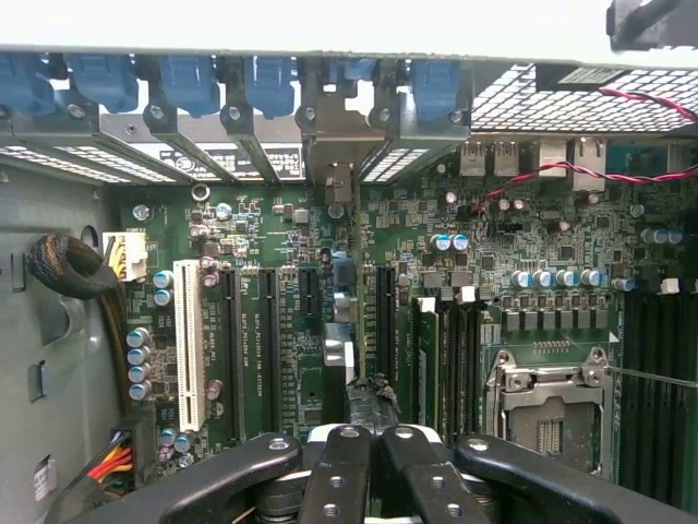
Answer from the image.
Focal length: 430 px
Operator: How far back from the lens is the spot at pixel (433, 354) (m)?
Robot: 0.21 meters
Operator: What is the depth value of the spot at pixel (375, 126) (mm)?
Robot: 119 millimeters
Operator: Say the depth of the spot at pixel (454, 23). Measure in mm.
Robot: 78 millimeters
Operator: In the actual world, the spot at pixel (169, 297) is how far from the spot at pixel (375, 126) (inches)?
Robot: 6 inches
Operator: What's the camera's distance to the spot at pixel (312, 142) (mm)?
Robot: 122 millimeters
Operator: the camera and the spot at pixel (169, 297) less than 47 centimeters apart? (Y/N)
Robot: Y
